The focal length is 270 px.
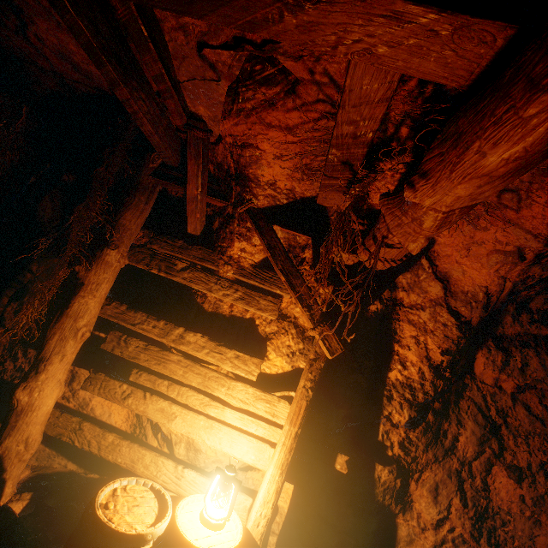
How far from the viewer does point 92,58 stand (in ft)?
6.61

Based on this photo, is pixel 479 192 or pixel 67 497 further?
pixel 67 497

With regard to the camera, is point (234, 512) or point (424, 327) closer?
point (234, 512)

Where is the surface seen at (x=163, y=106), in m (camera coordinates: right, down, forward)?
(-1.11, -1.69, 2.76)

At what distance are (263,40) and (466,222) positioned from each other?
7.59 feet

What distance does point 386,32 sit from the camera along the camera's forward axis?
113 cm

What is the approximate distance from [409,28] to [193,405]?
3.42m

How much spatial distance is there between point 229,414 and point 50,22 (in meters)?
3.96

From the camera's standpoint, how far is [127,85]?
88.1 inches

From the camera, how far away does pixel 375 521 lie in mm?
3160

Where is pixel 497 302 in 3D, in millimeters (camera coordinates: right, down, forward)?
(2413, 309, 2953)

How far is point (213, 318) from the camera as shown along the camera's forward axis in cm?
333

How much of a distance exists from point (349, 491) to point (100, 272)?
3740 millimetres

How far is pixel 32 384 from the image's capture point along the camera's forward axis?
2.77 metres

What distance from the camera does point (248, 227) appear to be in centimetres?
313

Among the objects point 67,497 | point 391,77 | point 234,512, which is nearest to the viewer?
point 391,77

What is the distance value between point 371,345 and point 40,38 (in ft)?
14.5

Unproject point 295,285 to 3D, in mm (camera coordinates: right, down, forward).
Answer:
(223, 118, 2803)

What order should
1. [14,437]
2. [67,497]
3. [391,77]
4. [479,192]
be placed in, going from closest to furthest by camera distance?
[479,192], [391,77], [14,437], [67,497]

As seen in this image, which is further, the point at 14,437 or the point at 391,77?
the point at 14,437

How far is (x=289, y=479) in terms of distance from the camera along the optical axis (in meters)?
2.84

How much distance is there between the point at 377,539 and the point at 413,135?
431 cm

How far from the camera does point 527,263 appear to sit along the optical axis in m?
2.55
